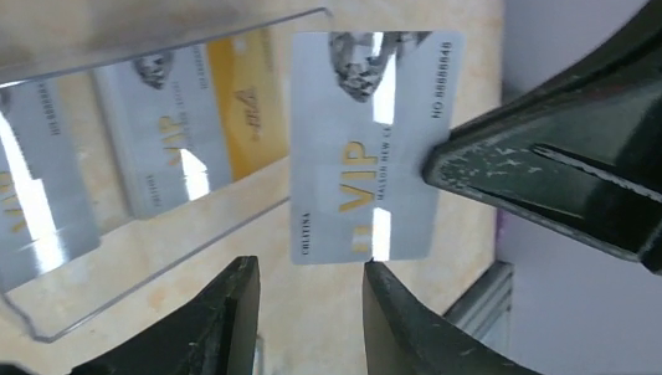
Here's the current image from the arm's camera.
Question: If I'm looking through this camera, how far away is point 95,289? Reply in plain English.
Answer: Point 95,289 sits about 273 mm away.

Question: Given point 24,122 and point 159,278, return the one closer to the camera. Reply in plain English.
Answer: It's point 24,122.

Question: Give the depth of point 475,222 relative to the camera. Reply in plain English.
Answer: About 682 mm from the camera.

